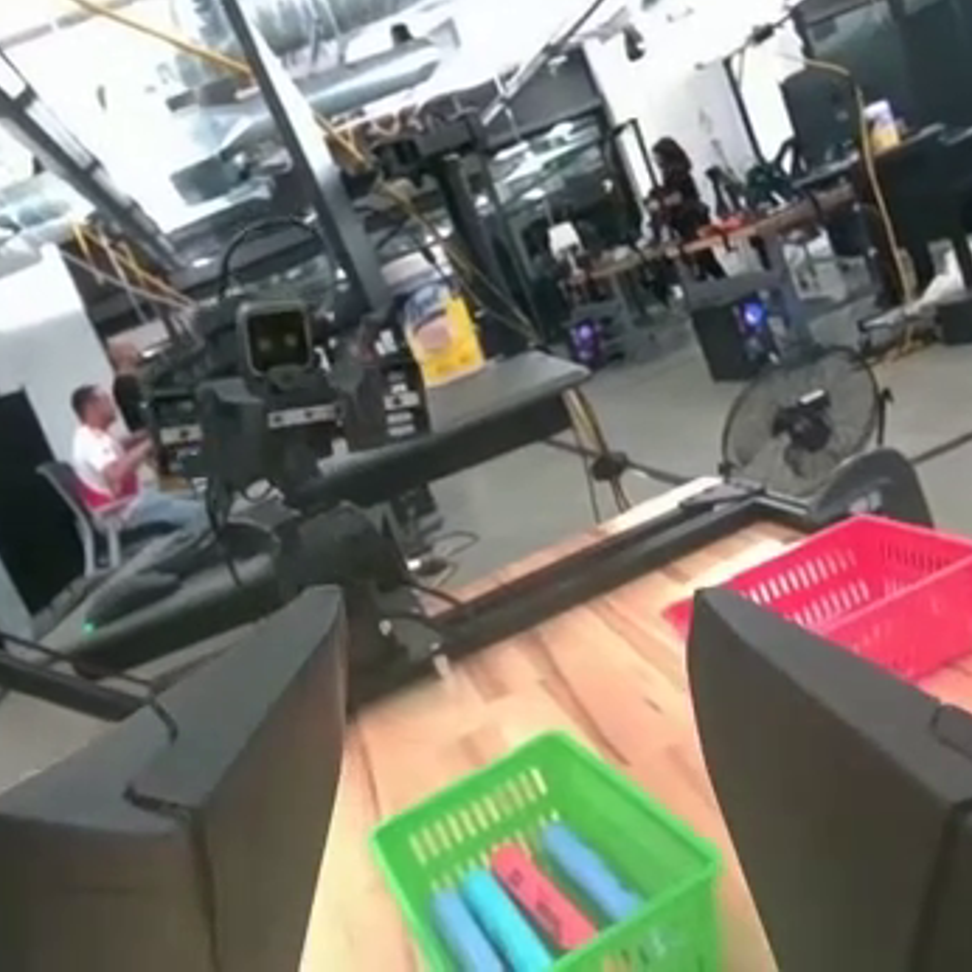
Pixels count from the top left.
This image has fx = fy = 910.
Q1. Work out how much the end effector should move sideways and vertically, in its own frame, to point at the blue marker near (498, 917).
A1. 0.017 m to the right, 0.277 m down.

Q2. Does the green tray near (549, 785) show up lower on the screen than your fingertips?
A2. Yes.

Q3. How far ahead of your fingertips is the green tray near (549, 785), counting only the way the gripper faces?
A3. 0.284 m.

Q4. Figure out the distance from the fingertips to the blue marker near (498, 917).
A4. 0.352 m.

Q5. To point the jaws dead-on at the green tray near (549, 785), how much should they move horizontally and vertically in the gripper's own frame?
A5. 0.046 m to the right, 0.258 m down.

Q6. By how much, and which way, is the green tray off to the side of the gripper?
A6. 0.046 m to the right.

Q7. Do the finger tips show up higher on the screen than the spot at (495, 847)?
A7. Yes.

